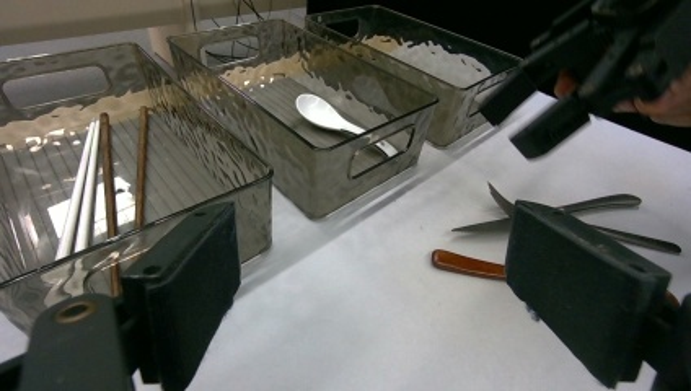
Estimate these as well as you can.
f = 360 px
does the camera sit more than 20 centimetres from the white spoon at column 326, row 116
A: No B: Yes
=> B: Yes
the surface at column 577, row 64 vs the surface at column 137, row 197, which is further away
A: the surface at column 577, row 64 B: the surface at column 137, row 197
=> B: the surface at column 137, row 197
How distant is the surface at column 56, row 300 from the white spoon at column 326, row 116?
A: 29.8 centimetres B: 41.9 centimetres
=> A: 29.8 centimetres
